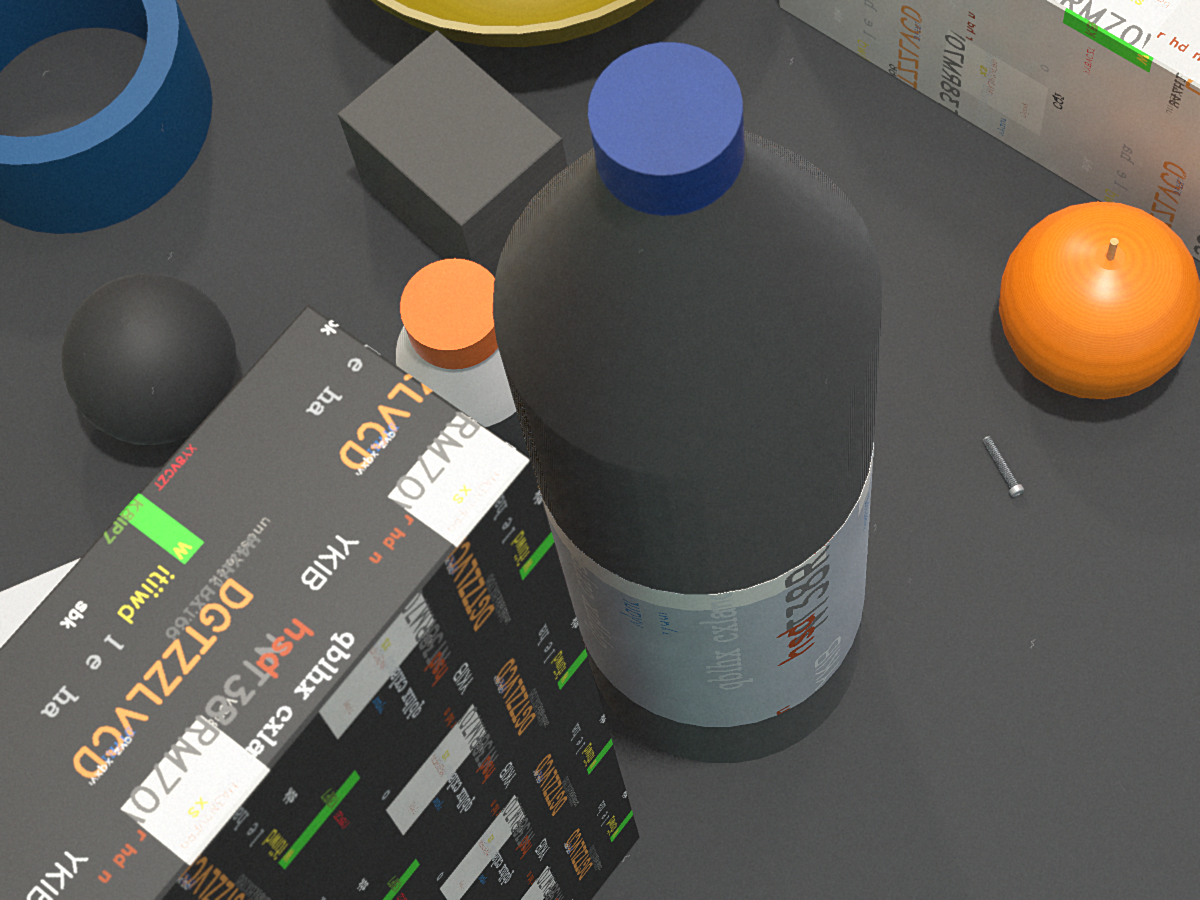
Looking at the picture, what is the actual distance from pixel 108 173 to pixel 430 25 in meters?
0.121

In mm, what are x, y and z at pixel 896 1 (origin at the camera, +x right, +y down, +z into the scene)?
(99, -150, 758)

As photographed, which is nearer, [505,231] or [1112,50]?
[1112,50]

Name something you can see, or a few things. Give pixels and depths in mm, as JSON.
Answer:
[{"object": "ball", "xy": [148, 358], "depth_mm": 720}, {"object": "bolt", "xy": [1003, 468], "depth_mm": 733}]

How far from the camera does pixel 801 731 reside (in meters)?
0.698

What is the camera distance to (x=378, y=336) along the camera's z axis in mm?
776

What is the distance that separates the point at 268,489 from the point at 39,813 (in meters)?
0.073

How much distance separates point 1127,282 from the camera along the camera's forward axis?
696 mm

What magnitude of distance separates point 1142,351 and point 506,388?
0.197 meters

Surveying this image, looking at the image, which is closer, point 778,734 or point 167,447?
point 778,734

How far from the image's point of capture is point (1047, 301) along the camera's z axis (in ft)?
2.307

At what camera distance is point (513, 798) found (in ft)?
1.815

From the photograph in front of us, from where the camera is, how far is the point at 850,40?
79.9cm

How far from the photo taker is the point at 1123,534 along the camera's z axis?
2.377 ft

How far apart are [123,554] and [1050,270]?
0.368 metres

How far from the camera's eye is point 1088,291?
2.287ft

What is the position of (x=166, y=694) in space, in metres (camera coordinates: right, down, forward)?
(-0.079, 0.045, 0.414)

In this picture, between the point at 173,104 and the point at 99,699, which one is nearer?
the point at 99,699
